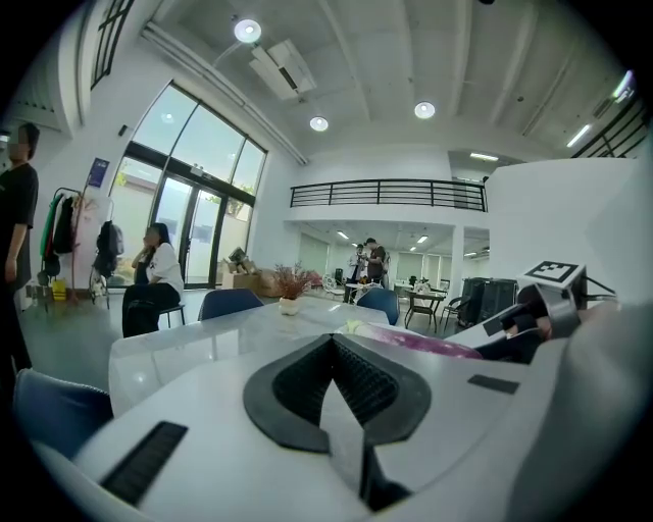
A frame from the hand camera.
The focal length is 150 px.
(1) Compare the depth of the spot at column 250, row 131 and the spot at column 374, row 302; which is closer to the camera?
a) the spot at column 374, row 302
b) the spot at column 250, row 131
Solution: a
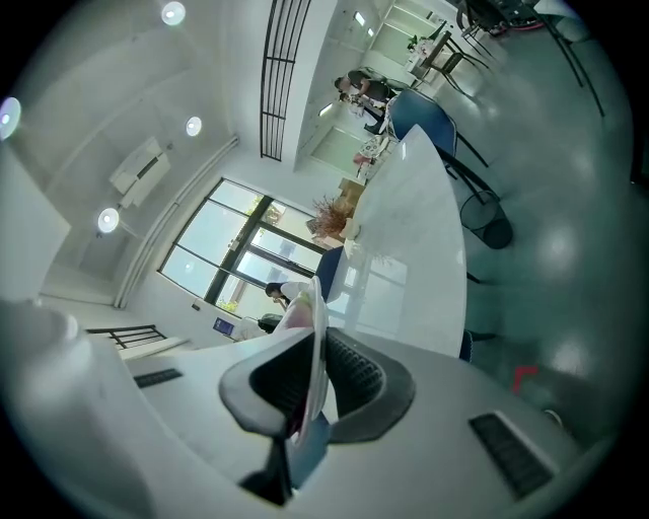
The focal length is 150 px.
(2) Compare the depth of the spot at column 351, row 325 and the spot at column 315, row 125; which is closer to the camera?
a) the spot at column 315, row 125
b) the spot at column 351, row 325
Solution: b
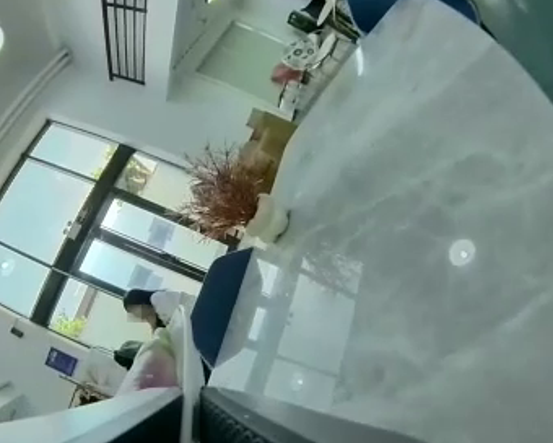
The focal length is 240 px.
(3) Compare the depth of the spot at column 361, row 173 and the spot at column 169, row 165; which is closer to the camera?
a) the spot at column 361, row 173
b) the spot at column 169, row 165
Solution: a
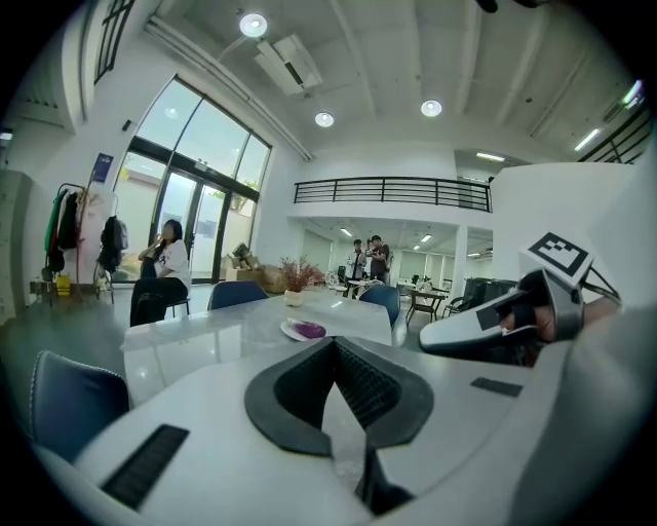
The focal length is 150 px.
(4) Compare the depth of the spot at column 338, row 301 and the spot at column 368, row 161; which is closer to the camera?
a) the spot at column 368, row 161
b) the spot at column 338, row 301
Solution: b
